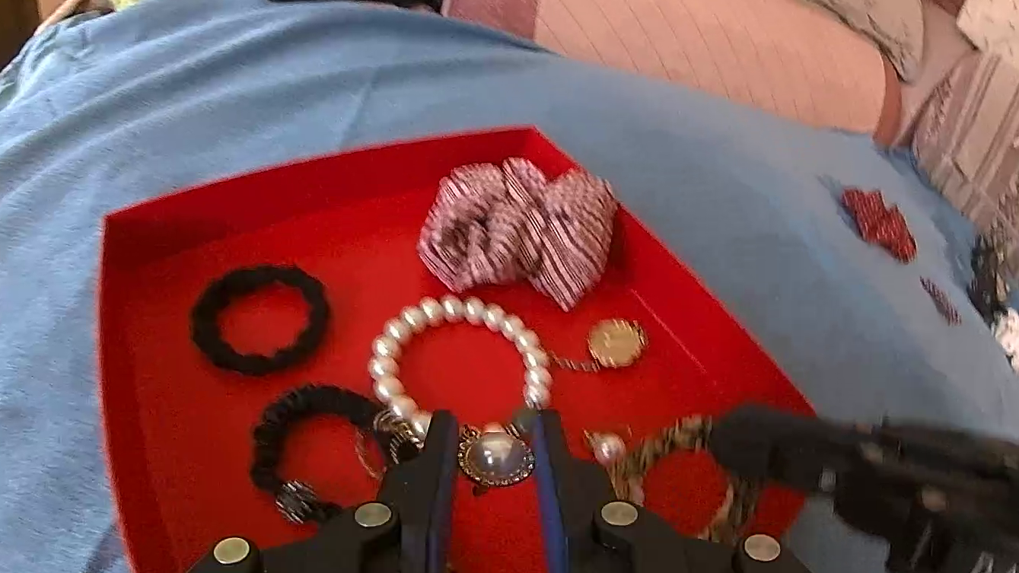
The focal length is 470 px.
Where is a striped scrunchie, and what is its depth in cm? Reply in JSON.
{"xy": [498, 225], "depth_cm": 20.2}
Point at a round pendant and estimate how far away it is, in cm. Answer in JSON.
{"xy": [616, 342], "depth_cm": 20.2}
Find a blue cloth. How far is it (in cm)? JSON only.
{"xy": [205, 81], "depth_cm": 28.5}
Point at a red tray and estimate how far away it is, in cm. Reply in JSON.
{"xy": [345, 218], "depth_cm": 22.4}
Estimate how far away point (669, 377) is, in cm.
20.3
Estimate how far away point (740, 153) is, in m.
0.398
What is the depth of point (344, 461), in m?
0.148
